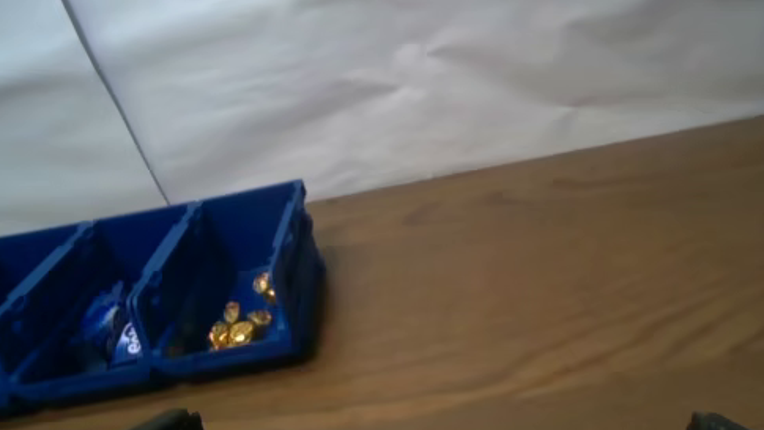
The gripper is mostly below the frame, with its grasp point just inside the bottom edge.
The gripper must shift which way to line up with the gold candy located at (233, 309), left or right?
left
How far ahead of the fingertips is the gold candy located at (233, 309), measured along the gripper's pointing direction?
approx. 27.2 cm
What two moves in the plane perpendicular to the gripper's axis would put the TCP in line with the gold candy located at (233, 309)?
left: 18.1 cm, down: 16.3 cm
